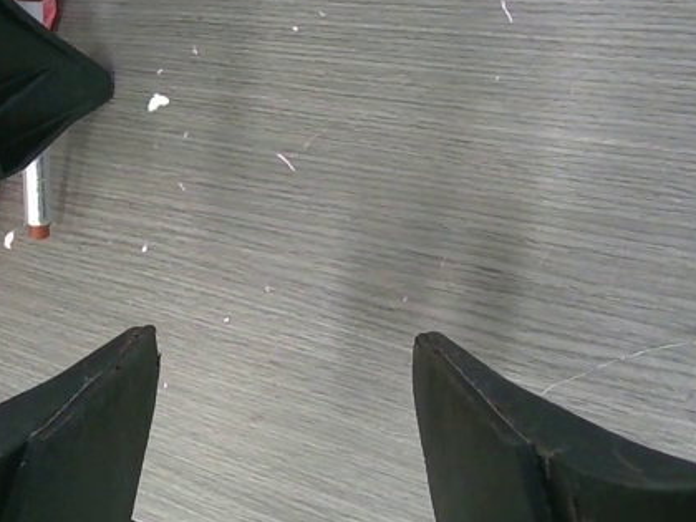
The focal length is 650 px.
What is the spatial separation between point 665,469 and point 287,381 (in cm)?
20.3

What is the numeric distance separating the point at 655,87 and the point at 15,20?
0.213 metres

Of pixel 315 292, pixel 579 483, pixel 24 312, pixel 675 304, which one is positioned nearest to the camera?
pixel 579 483

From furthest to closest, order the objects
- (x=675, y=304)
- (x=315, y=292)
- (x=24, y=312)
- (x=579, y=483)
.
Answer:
(x=24, y=312) → (x=315, y=292) → (x=675, y=304) → (x=579, y=483)

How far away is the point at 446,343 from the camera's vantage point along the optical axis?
5.32 inches

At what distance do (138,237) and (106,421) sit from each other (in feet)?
0.604

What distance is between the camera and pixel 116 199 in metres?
0.282

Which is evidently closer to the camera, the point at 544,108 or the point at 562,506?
the point at 562,506

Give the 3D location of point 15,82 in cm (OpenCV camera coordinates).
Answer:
(-11.9, -6.4, 22.4)

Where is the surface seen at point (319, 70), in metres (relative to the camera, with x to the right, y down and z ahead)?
(-0.011, -0.073, 0.248)

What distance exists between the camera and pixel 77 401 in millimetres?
96

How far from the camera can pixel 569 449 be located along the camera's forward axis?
0.081 metres

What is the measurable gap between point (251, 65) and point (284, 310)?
0.099 m

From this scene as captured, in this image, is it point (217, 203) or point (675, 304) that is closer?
point (675, 304)

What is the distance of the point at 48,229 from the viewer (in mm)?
292

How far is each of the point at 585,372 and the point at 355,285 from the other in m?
0.086

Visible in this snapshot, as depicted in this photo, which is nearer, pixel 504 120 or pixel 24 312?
pixel 504 120

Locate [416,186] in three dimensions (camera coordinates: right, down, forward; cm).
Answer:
(2.5, -2.7, 24.1)

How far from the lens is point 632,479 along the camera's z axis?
65 millimetres

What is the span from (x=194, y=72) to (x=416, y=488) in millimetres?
188

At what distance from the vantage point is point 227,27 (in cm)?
25.8

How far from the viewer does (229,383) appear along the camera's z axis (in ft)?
0.895

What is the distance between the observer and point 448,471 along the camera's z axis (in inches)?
4.64
